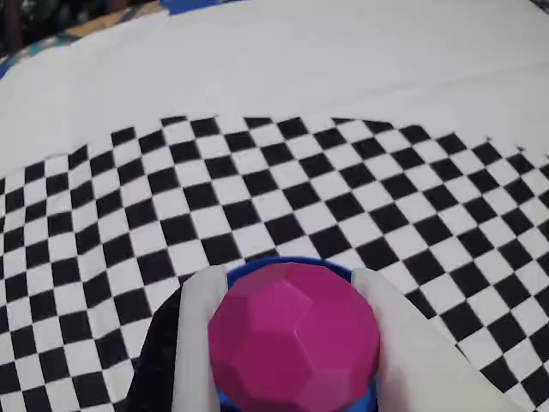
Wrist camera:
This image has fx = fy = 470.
Operator: Point to the pink ball, then give the depth in centimeters.
Robot: (x=293, y=336), 7.5 centimeters
Operator: From where this photo was taken, how far away is point (x=517, y=99)?
Robot: 37.1 centimeters
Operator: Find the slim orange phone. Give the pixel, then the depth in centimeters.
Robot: I'd need a view that shows the slim orange phone, and this one doesn't.
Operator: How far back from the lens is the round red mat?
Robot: I can't tell, because I don't see any round red mat.
